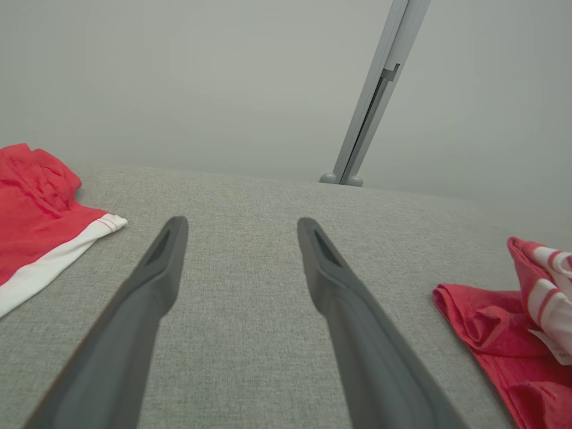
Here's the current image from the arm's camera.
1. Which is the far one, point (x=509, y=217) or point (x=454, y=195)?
point (x=454, y=195)
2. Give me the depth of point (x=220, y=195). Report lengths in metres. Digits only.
0.334
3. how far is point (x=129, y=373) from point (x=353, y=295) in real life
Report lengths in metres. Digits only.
0.054
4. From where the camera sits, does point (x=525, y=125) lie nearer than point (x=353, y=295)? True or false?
false
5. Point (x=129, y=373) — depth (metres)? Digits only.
0.059
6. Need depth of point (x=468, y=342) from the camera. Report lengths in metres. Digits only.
0.224
